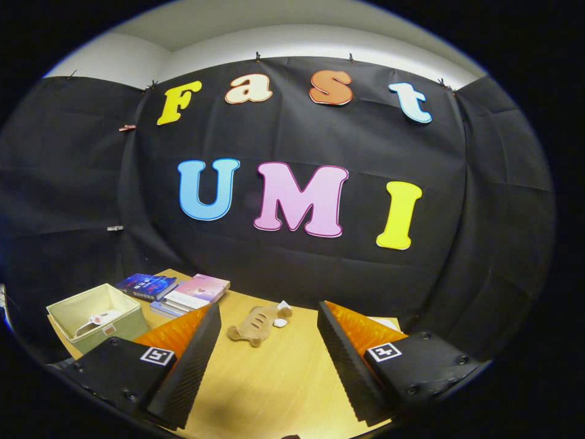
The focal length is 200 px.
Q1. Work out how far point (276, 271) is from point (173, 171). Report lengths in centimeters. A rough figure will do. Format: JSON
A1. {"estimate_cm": 77}

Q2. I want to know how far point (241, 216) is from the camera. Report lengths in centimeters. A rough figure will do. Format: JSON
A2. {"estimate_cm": 83}

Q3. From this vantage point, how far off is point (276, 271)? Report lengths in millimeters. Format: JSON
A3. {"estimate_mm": 839}

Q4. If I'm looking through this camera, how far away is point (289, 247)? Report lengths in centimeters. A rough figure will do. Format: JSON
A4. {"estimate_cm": 82}

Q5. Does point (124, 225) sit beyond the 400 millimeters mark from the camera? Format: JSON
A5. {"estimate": true}

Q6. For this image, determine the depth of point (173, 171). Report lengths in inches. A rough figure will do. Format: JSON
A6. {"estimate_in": 34}

